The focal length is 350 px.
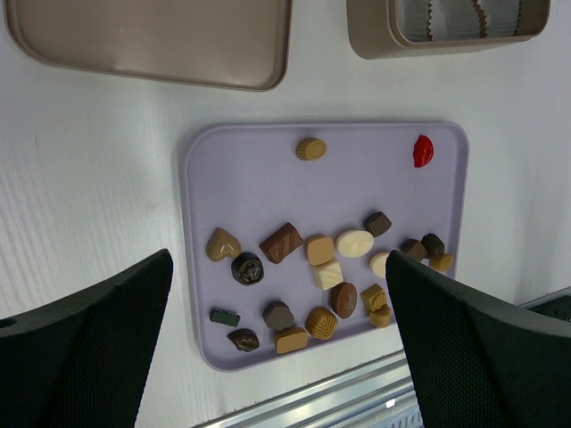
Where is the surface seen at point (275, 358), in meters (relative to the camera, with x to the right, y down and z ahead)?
(-0.011, 0.137, 0.334)

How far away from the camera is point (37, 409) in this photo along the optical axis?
0.227 feet

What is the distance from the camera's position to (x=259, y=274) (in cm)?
30.5

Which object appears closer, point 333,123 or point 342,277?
point 333,123

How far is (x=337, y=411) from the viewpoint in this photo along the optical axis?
40.5 centimetres

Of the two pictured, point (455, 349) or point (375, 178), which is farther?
point (375, 178)

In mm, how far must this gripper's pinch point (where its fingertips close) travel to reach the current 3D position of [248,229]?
160

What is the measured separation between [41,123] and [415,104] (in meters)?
0.323

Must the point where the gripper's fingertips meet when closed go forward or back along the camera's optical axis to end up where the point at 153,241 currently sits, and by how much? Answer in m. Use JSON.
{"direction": "forward", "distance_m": 0.128}

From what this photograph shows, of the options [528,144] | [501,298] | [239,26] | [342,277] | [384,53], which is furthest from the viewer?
[501,298]

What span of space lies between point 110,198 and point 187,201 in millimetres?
56

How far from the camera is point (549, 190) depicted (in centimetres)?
48.1

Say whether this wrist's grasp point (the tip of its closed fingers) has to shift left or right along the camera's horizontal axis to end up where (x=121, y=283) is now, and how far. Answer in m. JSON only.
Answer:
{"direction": "left", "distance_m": 0.046}

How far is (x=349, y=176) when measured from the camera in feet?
1.107

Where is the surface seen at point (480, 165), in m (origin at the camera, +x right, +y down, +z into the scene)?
(0.230, -0.060, 0.413)

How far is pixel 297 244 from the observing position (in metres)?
0.314

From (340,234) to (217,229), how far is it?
124 mm

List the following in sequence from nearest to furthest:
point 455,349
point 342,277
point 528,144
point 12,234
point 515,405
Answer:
point 515,405, point 455,349, point 12,234, point 342,277, point 528,144

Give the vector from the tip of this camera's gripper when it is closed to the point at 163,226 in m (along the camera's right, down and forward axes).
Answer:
(-0.094, -0.010, 0.129)

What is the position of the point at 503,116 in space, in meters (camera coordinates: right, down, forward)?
(0.257, -0.118, 0.411)

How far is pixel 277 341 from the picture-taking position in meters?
0.327

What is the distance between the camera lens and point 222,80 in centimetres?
27.1

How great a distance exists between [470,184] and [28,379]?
17.44 inches

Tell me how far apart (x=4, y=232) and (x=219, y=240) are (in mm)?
148

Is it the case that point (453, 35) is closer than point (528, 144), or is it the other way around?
point (453, 35)

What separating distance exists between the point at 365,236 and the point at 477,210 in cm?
18.2

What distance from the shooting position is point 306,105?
306 mm
